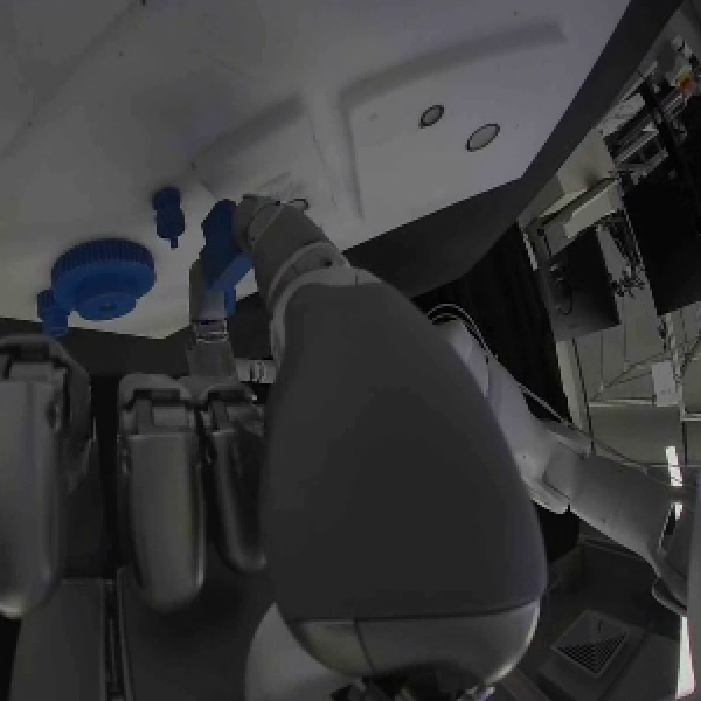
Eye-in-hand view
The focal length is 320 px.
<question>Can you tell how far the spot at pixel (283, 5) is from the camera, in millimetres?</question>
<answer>71 millimetres, roughly.</answer>
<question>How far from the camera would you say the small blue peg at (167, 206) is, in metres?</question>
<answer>It's roughly 0.118 metres from the lens.</answer>
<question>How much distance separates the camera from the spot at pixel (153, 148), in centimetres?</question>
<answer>Estimated at 9.5 centimetres.</answer>
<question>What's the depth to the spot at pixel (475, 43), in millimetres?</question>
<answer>Approximately 107 millimetres.</answer>
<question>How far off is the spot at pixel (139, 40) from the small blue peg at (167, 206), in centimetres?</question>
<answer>Approximately 6.9 centimetres.</answer>
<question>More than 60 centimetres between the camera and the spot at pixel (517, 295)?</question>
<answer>yep</answer>
